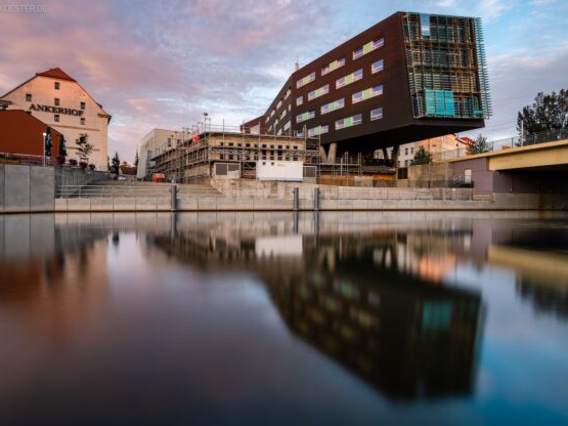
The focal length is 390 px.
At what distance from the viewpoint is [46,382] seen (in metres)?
3.41

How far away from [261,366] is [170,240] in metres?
11.0

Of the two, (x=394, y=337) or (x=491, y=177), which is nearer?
(x=394, y=337)

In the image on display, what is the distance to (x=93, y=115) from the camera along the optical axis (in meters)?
59.1

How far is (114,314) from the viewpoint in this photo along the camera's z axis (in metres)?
5.44

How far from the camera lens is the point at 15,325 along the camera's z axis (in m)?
4.93

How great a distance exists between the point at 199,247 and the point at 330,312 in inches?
296

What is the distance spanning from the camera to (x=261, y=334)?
4766mm

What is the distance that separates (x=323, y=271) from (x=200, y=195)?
2937 cm

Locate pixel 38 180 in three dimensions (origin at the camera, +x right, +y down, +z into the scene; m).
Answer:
(-17.46, -2.29, 27.13)

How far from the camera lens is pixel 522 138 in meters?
41.1

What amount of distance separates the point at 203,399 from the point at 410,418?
1662 millimetres

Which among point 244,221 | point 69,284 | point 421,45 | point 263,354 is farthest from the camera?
point 421,45

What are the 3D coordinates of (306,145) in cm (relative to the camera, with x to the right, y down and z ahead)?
(328, -979, 5637)

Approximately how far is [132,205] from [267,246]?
21502 millimetres

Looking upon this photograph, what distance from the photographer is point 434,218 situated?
97.6ft

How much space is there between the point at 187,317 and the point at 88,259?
5775mm

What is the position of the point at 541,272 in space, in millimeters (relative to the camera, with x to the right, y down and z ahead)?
(6040, 1404, 9122)

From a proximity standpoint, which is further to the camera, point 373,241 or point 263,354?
point 373,241

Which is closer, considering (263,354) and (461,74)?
(263,354)

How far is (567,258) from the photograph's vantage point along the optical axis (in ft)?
37.0

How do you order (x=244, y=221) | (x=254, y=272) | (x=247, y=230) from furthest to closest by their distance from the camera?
(x=244, y=221) > (x=247, y=230) > (x=254, y=272)

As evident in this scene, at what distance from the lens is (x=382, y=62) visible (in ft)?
154
